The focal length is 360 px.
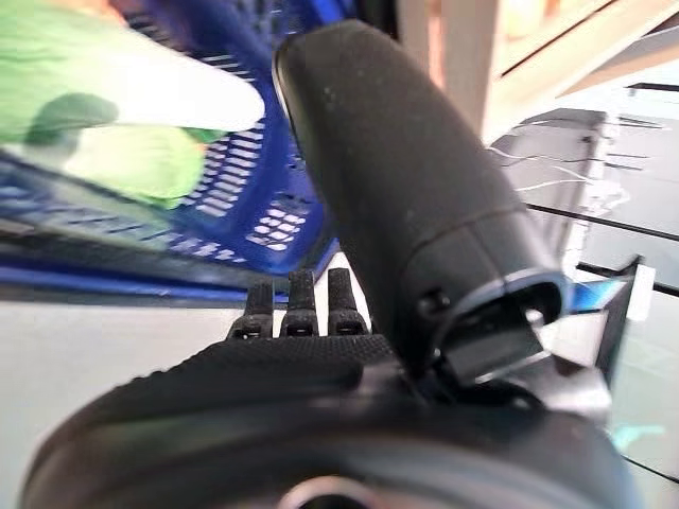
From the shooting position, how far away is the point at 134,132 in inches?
15.50

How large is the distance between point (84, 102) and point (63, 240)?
0.587ft

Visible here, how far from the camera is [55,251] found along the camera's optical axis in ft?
0.546

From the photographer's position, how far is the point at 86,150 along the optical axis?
358mm

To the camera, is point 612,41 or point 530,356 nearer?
point 530,356

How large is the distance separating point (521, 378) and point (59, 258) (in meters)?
0.186

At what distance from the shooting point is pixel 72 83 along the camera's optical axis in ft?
0.919

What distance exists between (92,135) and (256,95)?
18.2 centimetres

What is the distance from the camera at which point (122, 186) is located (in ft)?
1.332

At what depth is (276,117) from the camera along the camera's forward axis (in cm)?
47.7

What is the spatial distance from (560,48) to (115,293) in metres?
0.473

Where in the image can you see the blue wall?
[245,211]

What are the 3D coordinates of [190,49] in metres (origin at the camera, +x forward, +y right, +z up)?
(0.421, -0.139, 0.219)

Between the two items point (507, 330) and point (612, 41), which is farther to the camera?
point (612, 41)

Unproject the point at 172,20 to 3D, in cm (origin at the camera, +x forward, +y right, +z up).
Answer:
(39.4, -14.9, 23.5)

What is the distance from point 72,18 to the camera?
278 millimetres

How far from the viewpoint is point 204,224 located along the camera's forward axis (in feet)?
1.591

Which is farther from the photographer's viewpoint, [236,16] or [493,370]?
[236,16]
